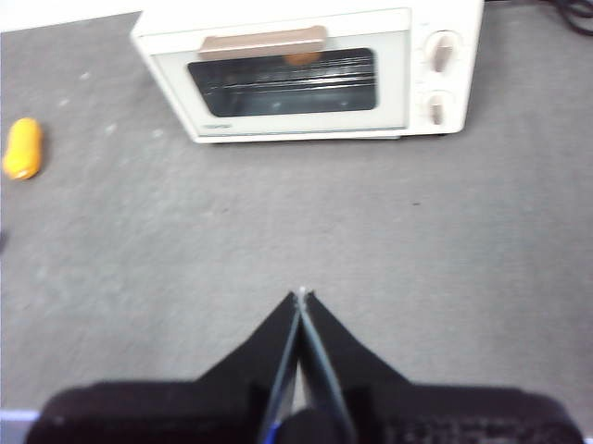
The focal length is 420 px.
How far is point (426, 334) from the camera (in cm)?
42.8
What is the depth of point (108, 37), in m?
0.847
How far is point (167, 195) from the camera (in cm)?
59.4
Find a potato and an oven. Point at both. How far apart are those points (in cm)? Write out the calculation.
Potato: at (298, 60), depth ~ 46.6 cm
Oven: at (398, 65), depth ~ 45.1 cm
Difference in the image plane ~ 10.8 cm
Depth difference = 46.6 - 45.1 = 1.5 cm
Total distance = sqrt(difference in the image plane**2 + depth difference**2) = sqrt(10.8**2 + 1.5**2) = 10.9 cm
